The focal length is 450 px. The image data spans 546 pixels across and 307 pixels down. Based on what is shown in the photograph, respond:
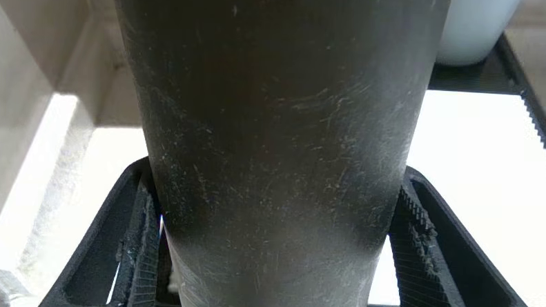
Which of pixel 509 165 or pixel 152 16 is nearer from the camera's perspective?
pixel 152 16

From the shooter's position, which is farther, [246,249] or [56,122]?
[56,122]

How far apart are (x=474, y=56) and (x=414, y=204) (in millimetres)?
251

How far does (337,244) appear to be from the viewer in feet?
0.320

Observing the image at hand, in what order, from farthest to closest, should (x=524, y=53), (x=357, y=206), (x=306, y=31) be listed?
(x=524, y=53) > (x=357, y=206) > (x=306, y=31)

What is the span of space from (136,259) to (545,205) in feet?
0.771

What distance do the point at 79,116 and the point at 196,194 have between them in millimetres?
274

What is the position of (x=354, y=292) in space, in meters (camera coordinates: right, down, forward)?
(0.021, 0.036, 0.114)

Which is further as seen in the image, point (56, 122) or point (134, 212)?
point (56, 122)

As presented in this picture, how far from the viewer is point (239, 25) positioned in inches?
2.73

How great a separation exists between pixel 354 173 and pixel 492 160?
0.218 metres

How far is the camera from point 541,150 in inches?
11.07

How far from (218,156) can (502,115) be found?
0.271 m

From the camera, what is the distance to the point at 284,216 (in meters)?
0.089

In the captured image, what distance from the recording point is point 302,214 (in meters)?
0.089

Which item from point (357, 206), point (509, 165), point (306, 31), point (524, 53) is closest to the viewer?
point (306, 31)

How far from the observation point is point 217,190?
0.088 metres

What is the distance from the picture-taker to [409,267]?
107 mm

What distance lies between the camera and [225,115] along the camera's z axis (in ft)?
0.260

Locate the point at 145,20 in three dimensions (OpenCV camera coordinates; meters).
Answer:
(-0.022, -0.023, 0.077)

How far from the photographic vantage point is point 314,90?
0.075m

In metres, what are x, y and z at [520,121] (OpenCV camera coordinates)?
(0.157, -0.020, 0.300)

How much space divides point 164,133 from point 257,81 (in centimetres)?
2.6
